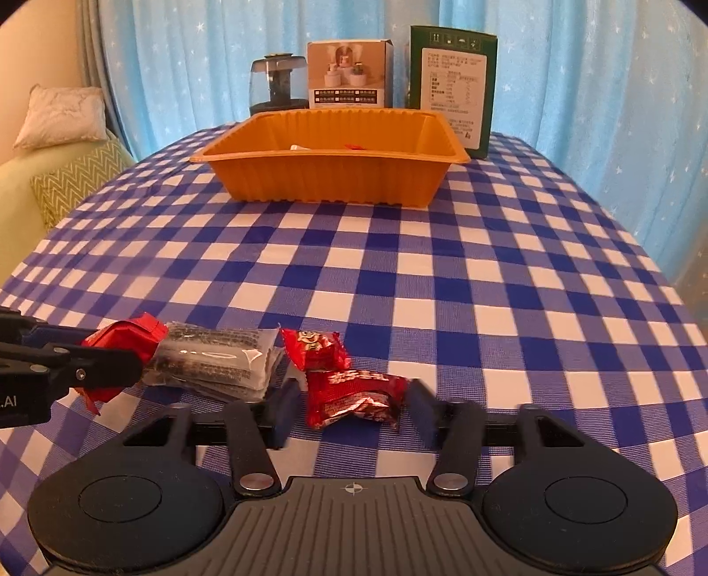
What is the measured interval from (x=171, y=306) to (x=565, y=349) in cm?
28.2

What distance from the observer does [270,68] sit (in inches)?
19.50

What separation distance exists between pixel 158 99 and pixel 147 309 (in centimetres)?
125.4

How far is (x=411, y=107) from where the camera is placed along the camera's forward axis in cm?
41.4

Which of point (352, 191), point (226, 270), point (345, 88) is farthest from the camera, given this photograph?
point (345, 88)

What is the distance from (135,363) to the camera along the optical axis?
135mm

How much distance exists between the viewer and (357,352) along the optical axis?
0.635 ft

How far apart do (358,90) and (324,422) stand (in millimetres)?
528

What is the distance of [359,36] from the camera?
665 millimetres

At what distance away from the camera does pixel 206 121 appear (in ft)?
3.09

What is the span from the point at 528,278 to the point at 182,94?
1275 millimetres

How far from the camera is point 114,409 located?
157mm

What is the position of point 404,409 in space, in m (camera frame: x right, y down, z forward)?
(0.025, 0.051, 0.158)

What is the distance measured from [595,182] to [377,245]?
28.91 inches

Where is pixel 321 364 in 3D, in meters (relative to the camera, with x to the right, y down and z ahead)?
(-0.016, 0.029, 0.166)

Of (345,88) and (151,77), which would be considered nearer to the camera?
(345,88)

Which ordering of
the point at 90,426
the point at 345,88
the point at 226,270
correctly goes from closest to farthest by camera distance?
the point at 90,426
the point at 226,270
the point at 345,88

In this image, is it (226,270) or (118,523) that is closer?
(118,523)

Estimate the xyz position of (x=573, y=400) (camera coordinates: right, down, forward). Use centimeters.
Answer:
(12.9, 5.5, 15.8)

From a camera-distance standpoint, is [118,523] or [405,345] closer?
[118,523]

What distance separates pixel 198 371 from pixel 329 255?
145 mm

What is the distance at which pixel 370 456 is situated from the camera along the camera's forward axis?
14.6 centimetres

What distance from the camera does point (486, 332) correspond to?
0.20m
